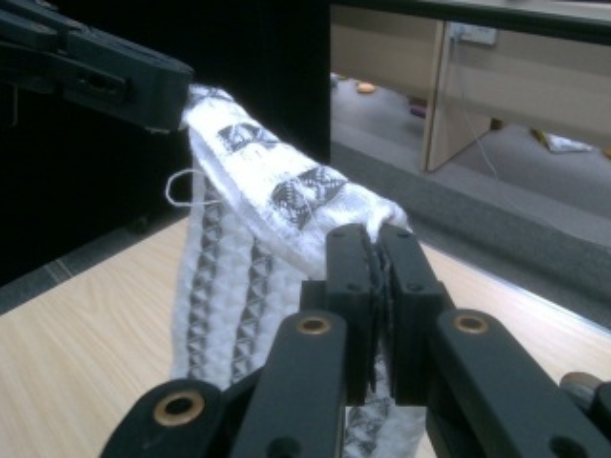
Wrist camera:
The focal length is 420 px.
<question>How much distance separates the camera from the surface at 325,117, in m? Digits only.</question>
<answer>1.48</answer>
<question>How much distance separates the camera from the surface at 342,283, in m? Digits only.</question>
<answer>0.08</answer>
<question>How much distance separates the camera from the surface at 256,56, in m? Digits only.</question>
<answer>1.39</answer>
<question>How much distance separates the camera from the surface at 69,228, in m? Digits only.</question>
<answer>1.28</answer>
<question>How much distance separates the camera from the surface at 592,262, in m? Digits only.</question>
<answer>1.35</answer>
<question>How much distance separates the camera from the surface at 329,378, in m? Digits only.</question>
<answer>0.06</answer>
